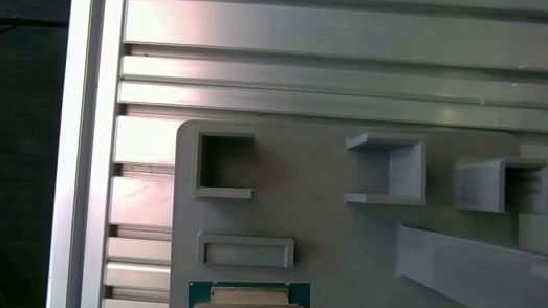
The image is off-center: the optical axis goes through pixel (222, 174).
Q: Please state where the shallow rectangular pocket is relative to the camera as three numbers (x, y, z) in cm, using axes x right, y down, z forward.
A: 1.4, 4.7, 25.2
